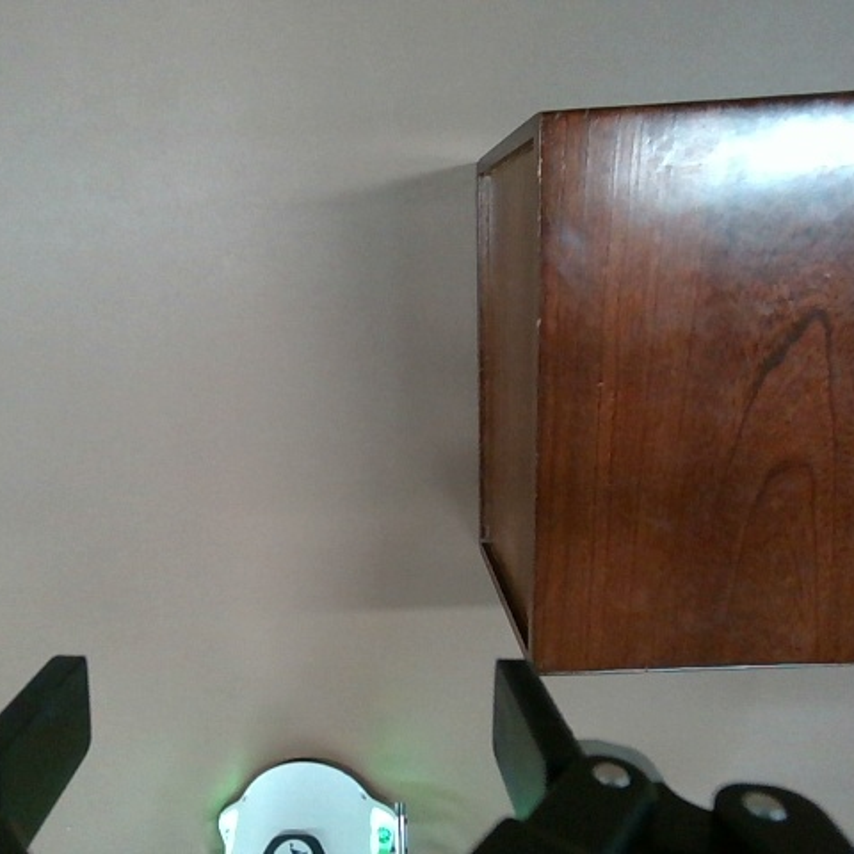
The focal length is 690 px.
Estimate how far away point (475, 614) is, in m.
0.676
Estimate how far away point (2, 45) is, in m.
0.565
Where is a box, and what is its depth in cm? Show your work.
Pixel: (701, 372)
Edges: (687, 105), (691, 665)
Size in pixels = sqrt((691 - 687)**2 + (665 - 105)**2) = 560 px
Actual size ~ 33.8 cm
Depth = focal length * actual size / size in pixels = 690 * 33.8 / 560 = 41.6 cm
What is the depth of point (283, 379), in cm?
62.5
